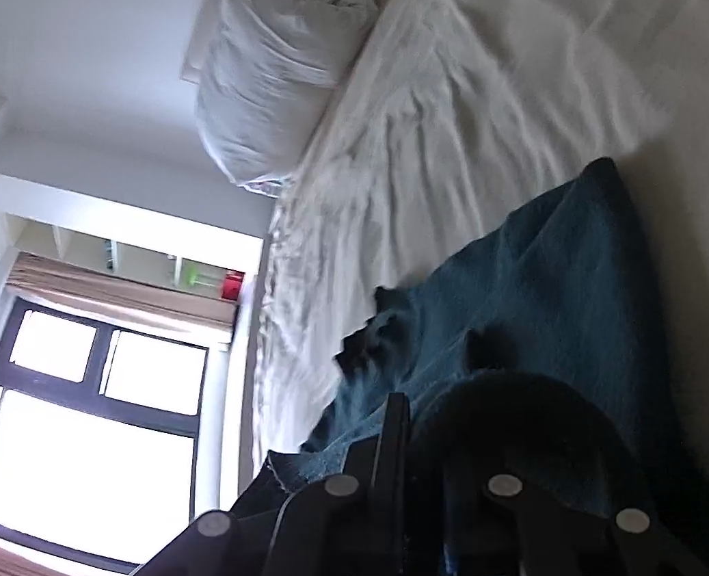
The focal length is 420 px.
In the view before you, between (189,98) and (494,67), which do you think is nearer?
(494,67)

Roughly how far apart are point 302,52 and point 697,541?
1.134 m

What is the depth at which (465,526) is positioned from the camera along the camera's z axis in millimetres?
71

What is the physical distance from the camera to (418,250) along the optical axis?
363mm

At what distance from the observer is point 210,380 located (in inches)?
102.85

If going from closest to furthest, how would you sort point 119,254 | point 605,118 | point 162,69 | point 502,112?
point 605,118, point 502,112, point 162,69, point 119,254

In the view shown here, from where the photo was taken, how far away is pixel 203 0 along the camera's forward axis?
146.4 cm

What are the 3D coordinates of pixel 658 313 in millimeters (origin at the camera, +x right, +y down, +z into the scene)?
(113, 9, 127)

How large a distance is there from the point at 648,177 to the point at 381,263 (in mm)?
305

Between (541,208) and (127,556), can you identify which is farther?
(127,556)

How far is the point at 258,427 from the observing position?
0.909 m

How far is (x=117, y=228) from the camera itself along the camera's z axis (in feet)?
6.954

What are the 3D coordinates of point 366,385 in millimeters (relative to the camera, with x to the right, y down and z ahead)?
(10, 89, 379)

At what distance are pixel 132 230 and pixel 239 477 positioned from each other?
1475mm

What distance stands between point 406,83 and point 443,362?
0.432 meters

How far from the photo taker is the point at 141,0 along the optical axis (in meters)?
1.459

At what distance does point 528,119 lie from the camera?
0.806 feet

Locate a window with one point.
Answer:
[90, 404]
